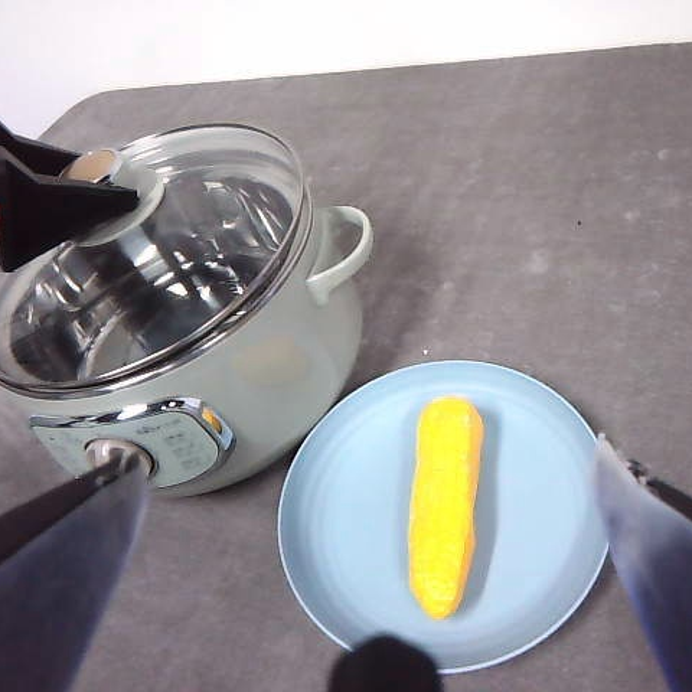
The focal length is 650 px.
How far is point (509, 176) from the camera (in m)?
0.610
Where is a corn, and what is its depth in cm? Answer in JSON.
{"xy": [441, 537], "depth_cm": 35.6}
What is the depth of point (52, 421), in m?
0.383
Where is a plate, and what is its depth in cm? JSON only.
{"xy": [342, 522], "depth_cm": 41.2}
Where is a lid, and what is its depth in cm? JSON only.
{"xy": [137, 289], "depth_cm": 52.2}
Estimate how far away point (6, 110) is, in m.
1.127
